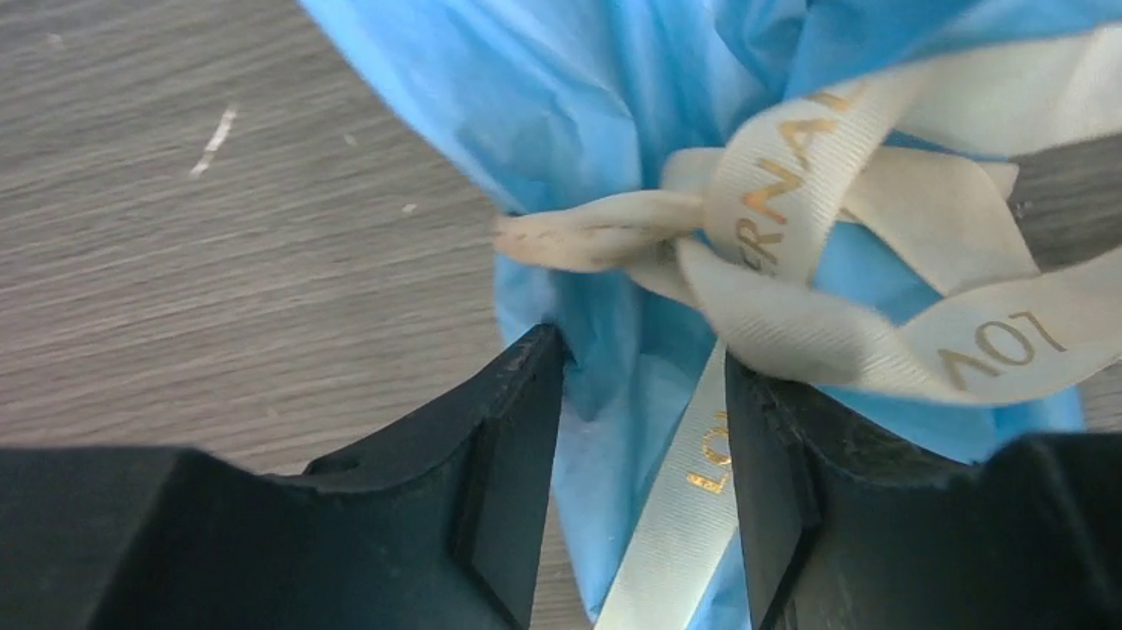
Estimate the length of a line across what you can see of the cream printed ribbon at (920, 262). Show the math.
True span ≈ 6.3 cm
Endpoints: (882, 71), (948, 401)
Span in pixels = √((948 − 882)² + (401 − 71)²) = 337 px
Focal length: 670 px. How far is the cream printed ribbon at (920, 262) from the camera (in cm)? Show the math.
Depth = focal length × true span ÷ span in pixels = 670 × 6.3 ÷ 337 = 12.5 cm
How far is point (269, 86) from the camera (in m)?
0.181
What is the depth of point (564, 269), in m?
0.149
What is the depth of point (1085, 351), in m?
0.130
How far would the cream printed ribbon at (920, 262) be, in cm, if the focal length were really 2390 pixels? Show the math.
Depth = focal length × true span ÷ span in pixels = 2390 × 6.3 ÷ 337 = 44.7 cm
